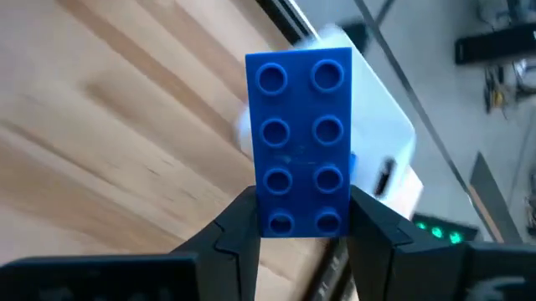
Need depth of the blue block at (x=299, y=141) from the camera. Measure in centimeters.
approximately 8.6 centimeters
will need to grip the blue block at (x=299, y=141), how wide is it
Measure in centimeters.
approximately 3.1 centimeters
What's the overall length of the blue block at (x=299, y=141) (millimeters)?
approximately 61 millimeters
